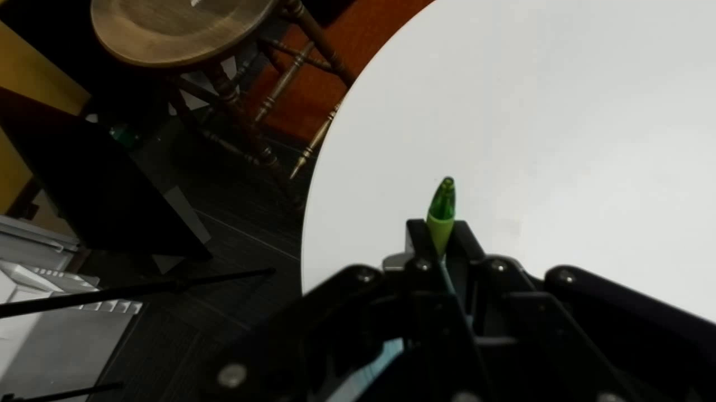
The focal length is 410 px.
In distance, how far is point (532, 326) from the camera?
9.2 cm

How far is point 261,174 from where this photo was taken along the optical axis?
1.159 meters

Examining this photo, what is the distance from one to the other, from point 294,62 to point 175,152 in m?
0.610

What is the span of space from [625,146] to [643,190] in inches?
1.51

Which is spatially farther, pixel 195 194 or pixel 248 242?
pixel 195 194

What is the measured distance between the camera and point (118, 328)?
1.045 meters

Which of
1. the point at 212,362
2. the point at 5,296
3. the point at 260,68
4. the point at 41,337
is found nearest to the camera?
the point at 212,362

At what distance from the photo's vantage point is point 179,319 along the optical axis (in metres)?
1.072

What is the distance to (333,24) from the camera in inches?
52.45

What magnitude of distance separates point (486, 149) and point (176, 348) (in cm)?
100.2

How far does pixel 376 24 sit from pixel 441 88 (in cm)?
104.4

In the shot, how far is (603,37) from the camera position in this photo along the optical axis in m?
0.363

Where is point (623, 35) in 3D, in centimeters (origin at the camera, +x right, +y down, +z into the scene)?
(23.0, -14.7, 36.1)

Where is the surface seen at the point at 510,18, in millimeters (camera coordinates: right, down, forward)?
(139, -172, 384)

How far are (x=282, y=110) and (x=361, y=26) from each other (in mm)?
380

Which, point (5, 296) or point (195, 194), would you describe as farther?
point (195, 194)

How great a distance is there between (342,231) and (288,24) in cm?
121.6

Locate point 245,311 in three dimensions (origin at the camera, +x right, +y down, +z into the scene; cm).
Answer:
(-29.6, 28.1, 104.8)

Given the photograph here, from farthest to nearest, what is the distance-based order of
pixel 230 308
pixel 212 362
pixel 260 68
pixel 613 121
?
pixel 260 68 → pixel 230 308 → pixel 613 121 → pixel 212 362

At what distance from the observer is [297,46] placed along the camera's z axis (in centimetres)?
132.5

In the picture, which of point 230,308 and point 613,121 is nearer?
point 613,121

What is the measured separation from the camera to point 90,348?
978 millimetres

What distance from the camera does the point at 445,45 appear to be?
0.384 metres
